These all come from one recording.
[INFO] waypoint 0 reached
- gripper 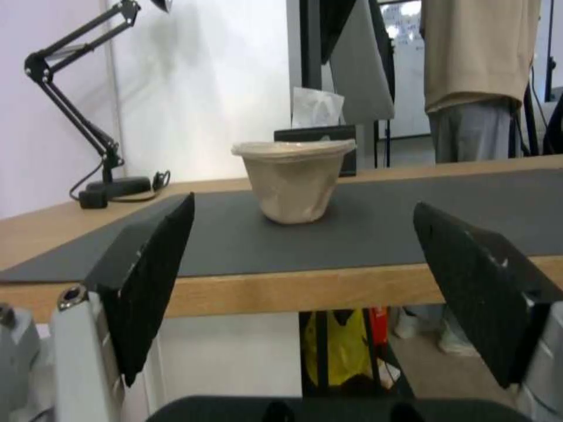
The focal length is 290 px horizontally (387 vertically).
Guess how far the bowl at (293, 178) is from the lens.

It's 29.2cm away.

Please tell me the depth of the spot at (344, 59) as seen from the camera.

That's 196.6cm.

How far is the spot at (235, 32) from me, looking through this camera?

It's 84.5cm away.

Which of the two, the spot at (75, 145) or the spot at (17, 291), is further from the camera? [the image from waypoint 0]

My answer is the spot at (75, 145).

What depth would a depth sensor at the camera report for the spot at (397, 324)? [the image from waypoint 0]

The camera is 157.7cm from the spot at (397, 324).

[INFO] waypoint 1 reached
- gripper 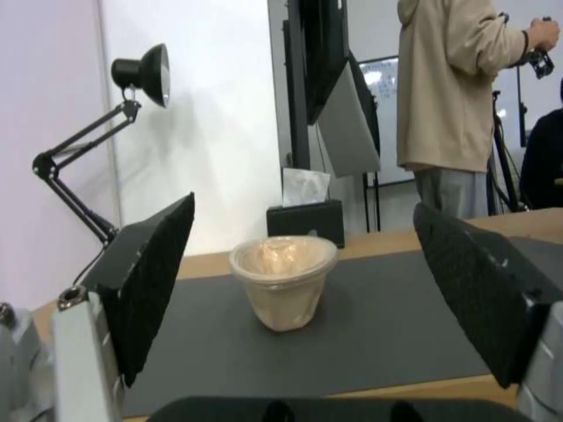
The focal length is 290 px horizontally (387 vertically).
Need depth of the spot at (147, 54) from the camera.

Somewhere near 72.9cm.

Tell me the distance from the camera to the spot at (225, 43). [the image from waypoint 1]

Somewhere near 90.9cm.

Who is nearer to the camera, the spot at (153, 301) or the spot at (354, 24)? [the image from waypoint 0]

The spot at (153, 301) is closer.

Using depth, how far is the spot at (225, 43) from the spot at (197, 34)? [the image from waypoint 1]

Roughly 9.3cm.

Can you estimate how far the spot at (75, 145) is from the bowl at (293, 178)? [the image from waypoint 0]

approx 87.2cm

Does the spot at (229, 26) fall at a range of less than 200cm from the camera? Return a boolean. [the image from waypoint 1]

true

